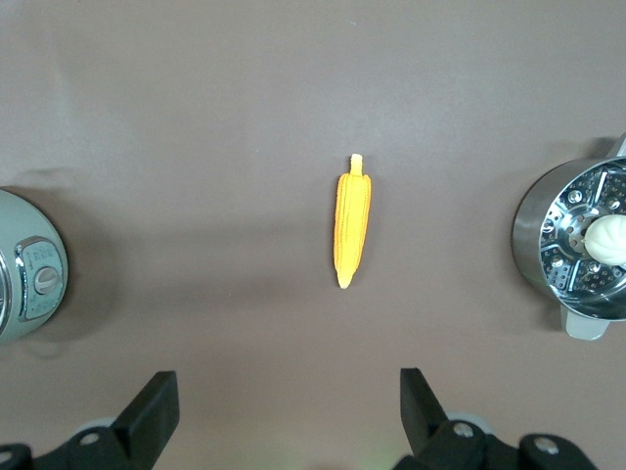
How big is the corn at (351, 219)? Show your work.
Actual size: about 21.2 cm
Endpoints: (345, 288), (357, 154)
Size in the image = sqrt((357 - 345)^2 + (288 - 154)^2) = 135 px
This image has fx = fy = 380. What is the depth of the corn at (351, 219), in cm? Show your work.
Distance from the camera = focal length * actual size / size in the image = 380 * 21.2 / 135 = 59.7 cm
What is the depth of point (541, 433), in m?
0.67
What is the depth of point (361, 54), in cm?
56.1
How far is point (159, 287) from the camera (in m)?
0.64
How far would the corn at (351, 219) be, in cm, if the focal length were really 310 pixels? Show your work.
Distance from the camera = focal length * actual size / size in the image = 310 * 21.2 / 135 = 48.7 cm
